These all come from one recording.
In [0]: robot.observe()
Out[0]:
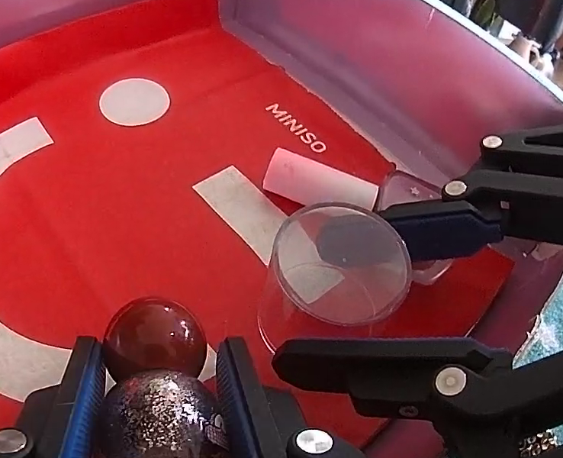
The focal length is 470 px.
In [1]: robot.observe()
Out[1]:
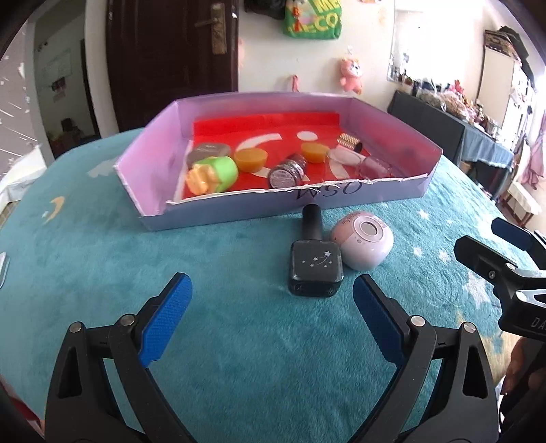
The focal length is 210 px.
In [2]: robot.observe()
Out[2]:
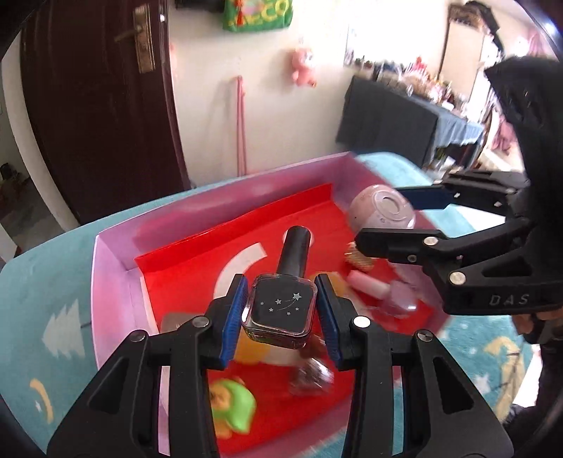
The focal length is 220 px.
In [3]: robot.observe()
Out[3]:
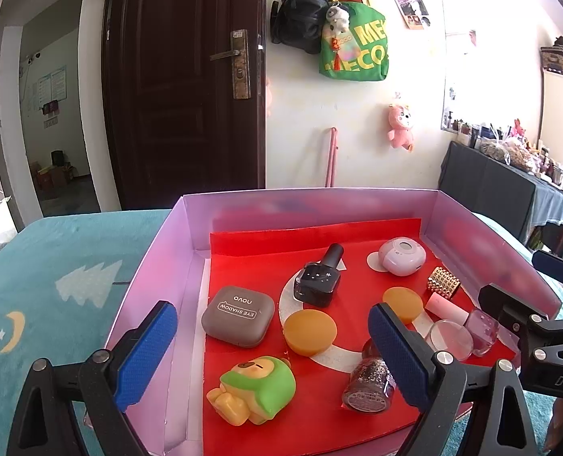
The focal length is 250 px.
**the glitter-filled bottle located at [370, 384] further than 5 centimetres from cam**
Yep

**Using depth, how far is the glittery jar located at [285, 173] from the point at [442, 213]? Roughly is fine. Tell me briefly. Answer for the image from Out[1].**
Approximately 20 centimetres.

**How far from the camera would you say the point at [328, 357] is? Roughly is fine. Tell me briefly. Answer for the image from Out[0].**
The camera is 11 centimetres from the point at [328, 357].

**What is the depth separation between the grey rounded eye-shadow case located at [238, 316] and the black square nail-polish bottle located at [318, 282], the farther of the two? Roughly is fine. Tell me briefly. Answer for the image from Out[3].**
3 centimetres.

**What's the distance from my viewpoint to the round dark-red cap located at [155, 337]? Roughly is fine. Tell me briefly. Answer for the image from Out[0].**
Looks like 10 centimetres.

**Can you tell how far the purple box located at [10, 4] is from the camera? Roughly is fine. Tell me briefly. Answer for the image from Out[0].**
Around 16 centimetres.

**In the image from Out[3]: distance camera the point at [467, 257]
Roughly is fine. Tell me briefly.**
That's 22 centimetres.

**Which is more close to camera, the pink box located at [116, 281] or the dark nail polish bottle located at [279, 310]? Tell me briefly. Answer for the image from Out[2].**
The dark nail polish bottle, it seems.

